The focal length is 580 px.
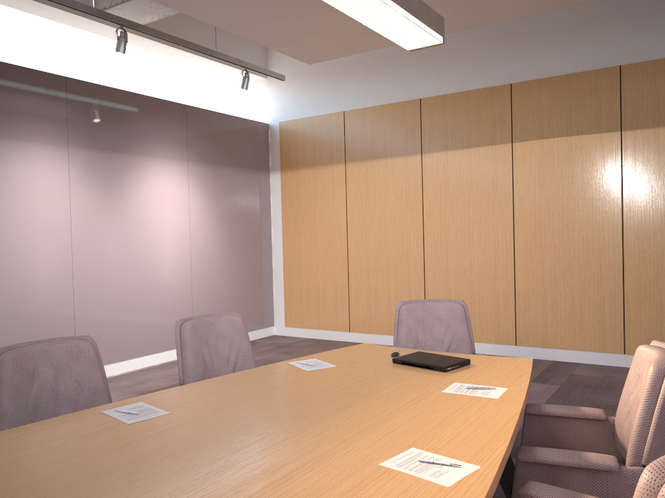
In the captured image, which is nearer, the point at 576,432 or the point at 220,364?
the point at 576,432

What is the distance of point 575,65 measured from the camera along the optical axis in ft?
19.7

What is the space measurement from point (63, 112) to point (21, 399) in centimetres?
391

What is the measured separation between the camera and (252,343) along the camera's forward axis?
7.65m

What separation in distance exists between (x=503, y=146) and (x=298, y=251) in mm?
3097

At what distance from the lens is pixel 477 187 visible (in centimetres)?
660

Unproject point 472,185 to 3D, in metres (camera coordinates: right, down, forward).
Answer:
(1.61, -0.74, 6.63)

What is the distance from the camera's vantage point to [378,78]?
725cm

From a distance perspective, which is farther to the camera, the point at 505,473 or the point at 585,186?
the point at 585,186

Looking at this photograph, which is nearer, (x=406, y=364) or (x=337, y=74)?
(x=406, y=364)

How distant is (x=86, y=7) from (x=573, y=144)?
475 centimetres

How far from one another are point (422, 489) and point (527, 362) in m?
1.59

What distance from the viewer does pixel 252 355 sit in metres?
3.52

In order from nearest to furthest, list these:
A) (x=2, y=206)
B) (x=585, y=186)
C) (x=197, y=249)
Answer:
(x=2, y=206)
(x=585, y=186)
(x=197, y=249)

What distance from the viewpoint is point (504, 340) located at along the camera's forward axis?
649 centimetres

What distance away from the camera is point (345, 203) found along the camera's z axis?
7.58m

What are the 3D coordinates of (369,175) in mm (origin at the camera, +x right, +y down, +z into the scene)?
(469, -943, 7366)

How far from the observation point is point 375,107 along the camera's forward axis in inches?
287

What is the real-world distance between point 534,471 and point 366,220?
5.49 meters

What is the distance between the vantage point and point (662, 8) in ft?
18.2

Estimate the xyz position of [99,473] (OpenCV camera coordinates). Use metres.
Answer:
(-0.66, 0.64, 1.64)

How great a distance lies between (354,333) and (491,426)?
18.6 ft

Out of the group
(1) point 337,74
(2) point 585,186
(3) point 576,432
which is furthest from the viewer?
(1) point 337,74
